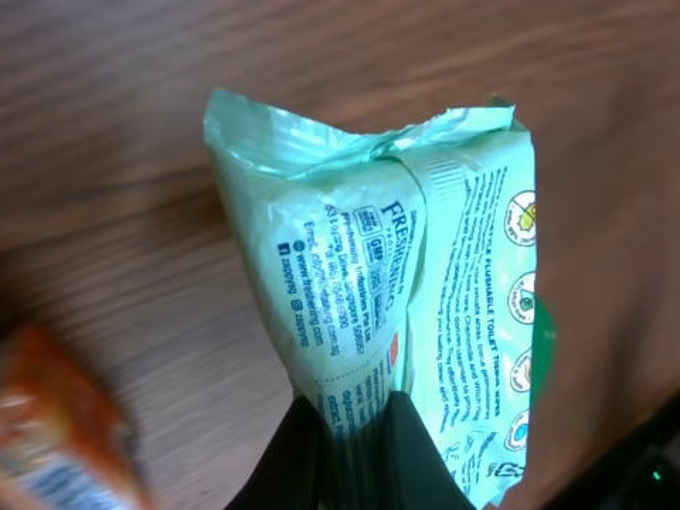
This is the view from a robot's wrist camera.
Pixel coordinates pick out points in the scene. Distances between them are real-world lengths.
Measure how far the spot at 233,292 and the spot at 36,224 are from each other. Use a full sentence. A straight line from the spot at 233,292 to the spot at 36,224 would be 8.0 cm long.
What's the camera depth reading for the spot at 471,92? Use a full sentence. From the lens, the spot at 471,92 is about 24.0 cm away.
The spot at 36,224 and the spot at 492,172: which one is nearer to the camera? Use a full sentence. Of the spot at 36,224 and the spot at 492,172, nearest the camera position is the spot at 492,172.
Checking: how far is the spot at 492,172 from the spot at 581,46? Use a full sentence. The segment joining the spot at 492,172 and the spot at 581,46 has a length of 23.9 cm.
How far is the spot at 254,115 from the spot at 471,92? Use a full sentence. distance from the spot at 254,115 to the spot at 471,92 is roughly 20.1 cm
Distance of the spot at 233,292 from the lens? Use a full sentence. Relative to the camera, the spot at 233,292 sits at a depth of 20.7 cm.
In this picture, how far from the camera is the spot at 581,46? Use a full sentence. The camera is separated from the spot at 581,46 by 26.9 cm.
